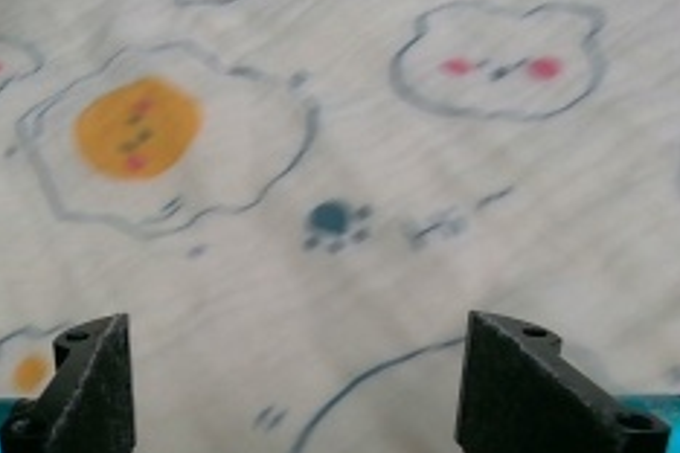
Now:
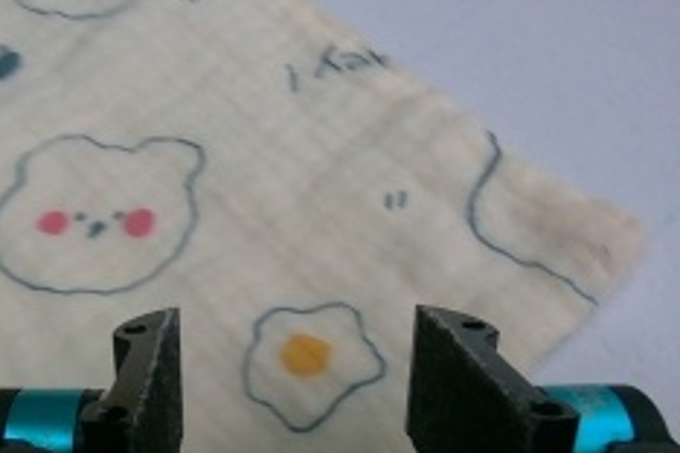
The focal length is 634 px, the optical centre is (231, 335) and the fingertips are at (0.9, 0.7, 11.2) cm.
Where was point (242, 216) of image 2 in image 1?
[652, 63]
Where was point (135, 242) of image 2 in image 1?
[544, 81]
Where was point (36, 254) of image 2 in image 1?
[447, 87]
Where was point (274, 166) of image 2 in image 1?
[679, 26]
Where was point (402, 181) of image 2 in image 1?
out of view
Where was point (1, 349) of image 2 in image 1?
[427, 156]
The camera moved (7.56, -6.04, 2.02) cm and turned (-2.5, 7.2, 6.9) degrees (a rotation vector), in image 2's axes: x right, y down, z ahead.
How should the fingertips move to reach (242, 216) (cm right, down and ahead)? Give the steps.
In image 1: (652, 63)
Lens distortion: small
Corrected for the turn = (652, 63) rotated by (2.5, -7.2, -6.9) degrees = (518, 7)
Disparity in x = 518 − 242 = 276 px
Pixels from centre = 518 − 231 = 287 px
Depth = (focal length × move right − pixels from centre × move ahead) / disparity = (634 × 7.56 − 287 × 2.02) / 276 = (4793.04 − 579.74) / 276 = 4213.3 / 276 = 15.3 cm
Right of the camera = (x − centre x) × depth / focal length = (242 − 231) × 15.3 / 634 = 0.3 cm
Down from the camera = (y − centre y) × depth / focal length = (216 − 335) × 15.3 / 634 = -2.9 cm
Offset = (right, down, depth) − fingertips = (0.3, -2.9, 15.3) − (0.9, 0.7, 11.2) = (-0.6, -3.6, 4.1) cm
Between the fingers? no
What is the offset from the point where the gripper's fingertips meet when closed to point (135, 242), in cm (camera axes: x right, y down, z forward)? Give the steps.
In image 1: (544, 81)
Lens distortion: small
Corrected for the turn = (544, 81) rotated by (2.5, -7.2, -6.9) degrees = (423, 31)
Disparity in x = 423 − 135 = 288 px
Pixels from centre = 423 − 231 = 192 px
Depth = (focal length × move right − pixels from centre × move ahead) / disparity = (634 × 7.56 − 192 × 2.02) / 288 = (4793.04 − 387.84) / 288 = 4405.2 / 288 = 15.3 cm
Right of the camera = (x − centre x) × depth / focal length = (135 − 231) × 15.3 / 634 = -2.3 cm
Down from the camera = (y − centre y) × depth / focal length = (242 − 335) × 15.3 / 634 = -2.2 cm
Offset = (right, down, depth) − fingertips = (-2.3, -2.2, 15.3) − (0.9, 0.7, 11.2) = (-3.2, -2.9, 4.1) cm
Between the fingers? no
